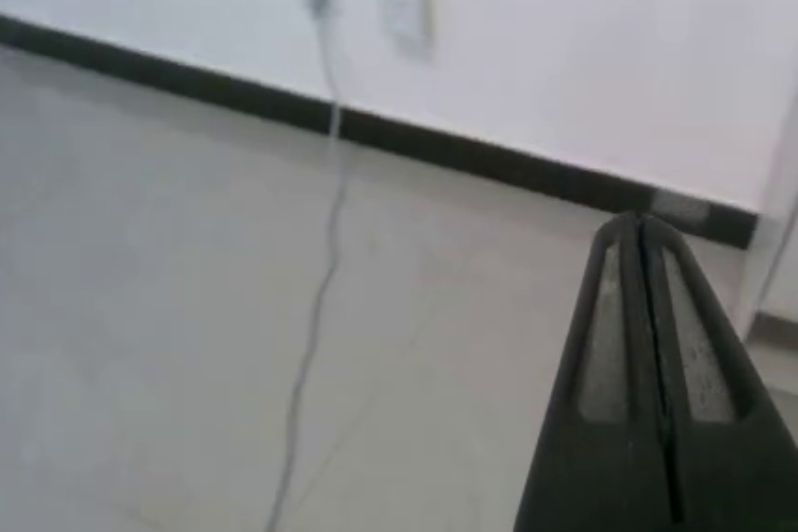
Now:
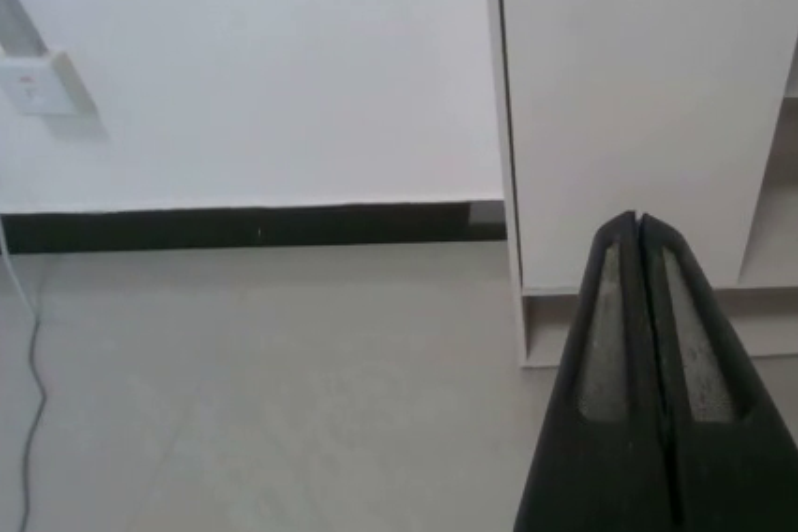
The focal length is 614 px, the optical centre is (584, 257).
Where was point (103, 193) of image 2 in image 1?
[415, 108]
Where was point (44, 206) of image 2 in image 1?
[368, 106]
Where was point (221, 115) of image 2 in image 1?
[532, 68]
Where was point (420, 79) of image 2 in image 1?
[716, 80]
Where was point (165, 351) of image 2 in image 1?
[428, 255]
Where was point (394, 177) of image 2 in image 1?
[656, 160]
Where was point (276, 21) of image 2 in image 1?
out of view
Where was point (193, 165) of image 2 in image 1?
[492, 104]
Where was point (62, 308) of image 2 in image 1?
[359, 193]
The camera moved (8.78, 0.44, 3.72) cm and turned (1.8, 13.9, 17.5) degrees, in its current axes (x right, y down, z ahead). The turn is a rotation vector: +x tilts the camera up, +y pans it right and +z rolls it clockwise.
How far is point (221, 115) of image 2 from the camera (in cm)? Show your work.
Match in image 1: (532, 68)
Lens distortion: small
Corrected for the turn = (532, 68) rotated by (-1.8, -13.9, -17.5) degrees = (323, 127)
Disparity in x = 323 - 221 = 102 px
Pixels from centre = 323 - 584 = -261 px
Depth = (focal length * move right - pixels from centre * move ahead) / disparity = (614 * 8.78 - (-261) * 3.72) / 102 = (5390.92 - (-970.92)) / 102 = 6361.84 / 102 = 62.4 cm
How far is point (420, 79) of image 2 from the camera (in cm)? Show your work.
Match in image 1: (716, 80)
Lens distortion: small
Corrected for the turn = (716, 80) rotated by (-1.8, -13.9, -17.5) degrees = (512, 94)
Disparity in x = 512 - 420 = 92 px
Pixels from centre = 512 - 584 = -72 px
Depth = (focal length * move right - pixels from centre * move ahead) / disparity = (614 * 8.78 - (-72) * 3.72) / 92 = (5390.92 - (-267.84)) / 92 = 5658.76 / 92 = 61.5 cm
